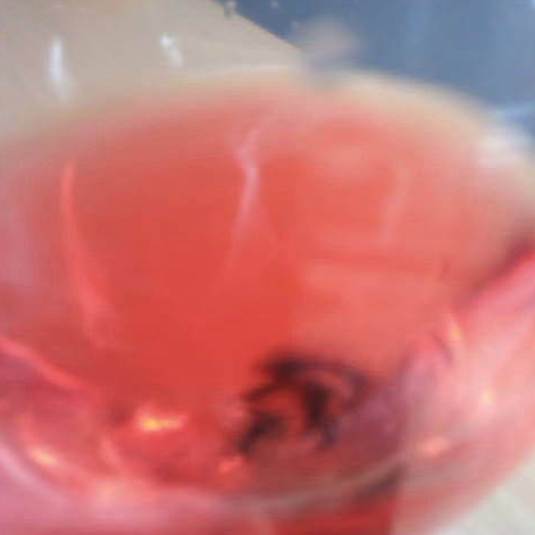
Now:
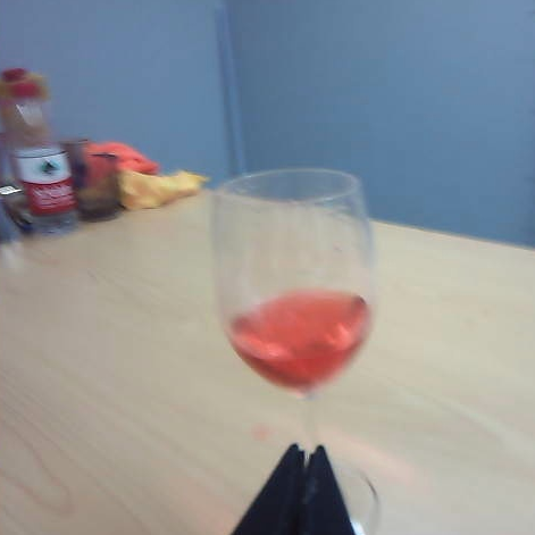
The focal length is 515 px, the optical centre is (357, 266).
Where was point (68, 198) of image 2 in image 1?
out of view
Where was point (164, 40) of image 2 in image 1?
out of view
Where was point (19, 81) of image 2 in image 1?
out of view
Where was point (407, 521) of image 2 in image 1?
out of view
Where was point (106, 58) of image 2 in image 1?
out of view
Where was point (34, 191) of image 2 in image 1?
out of view
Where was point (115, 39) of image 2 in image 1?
out of view
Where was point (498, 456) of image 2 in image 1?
out of view
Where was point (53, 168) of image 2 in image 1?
out of view
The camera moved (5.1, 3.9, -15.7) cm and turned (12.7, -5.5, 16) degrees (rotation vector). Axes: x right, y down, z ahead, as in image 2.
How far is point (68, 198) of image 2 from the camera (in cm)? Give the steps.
Same point in image 1: out of view, so can't triangulate
Estimated depth: about 80.9 cm
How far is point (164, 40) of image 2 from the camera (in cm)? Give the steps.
Same point in image 1: out of view, so can't triangulate
Estimated depth: about 222.6 cm
